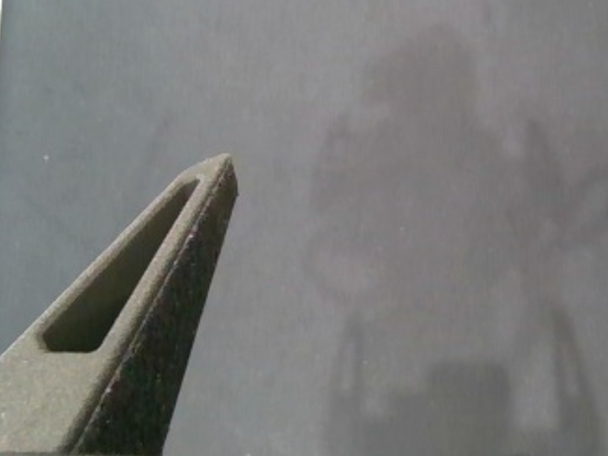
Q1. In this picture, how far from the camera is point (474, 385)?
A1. 297 millimeters

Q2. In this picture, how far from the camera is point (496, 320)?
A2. 299 millimeters

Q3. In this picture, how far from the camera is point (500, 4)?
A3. 324 millimeters

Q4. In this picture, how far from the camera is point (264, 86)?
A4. 351 millimeters

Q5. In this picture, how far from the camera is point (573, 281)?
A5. 292 millimeters

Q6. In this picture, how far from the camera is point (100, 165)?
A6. 366 millimeters

